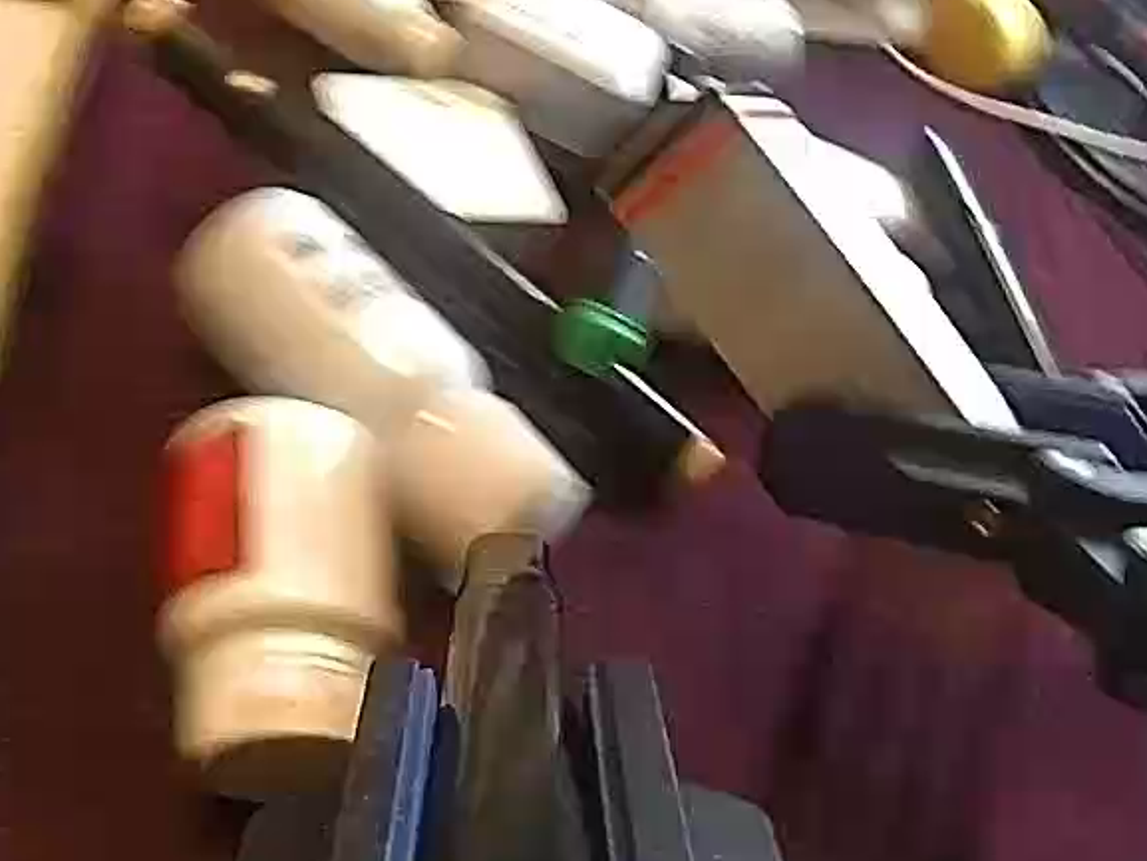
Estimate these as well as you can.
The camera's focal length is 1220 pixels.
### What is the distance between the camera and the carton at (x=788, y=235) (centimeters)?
17.2 centimeters.

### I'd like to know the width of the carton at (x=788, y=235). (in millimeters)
32 millimeters.

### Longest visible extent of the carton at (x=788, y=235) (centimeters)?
5.3 centimeters.

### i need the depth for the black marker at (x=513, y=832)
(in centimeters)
9.3 centimeters.

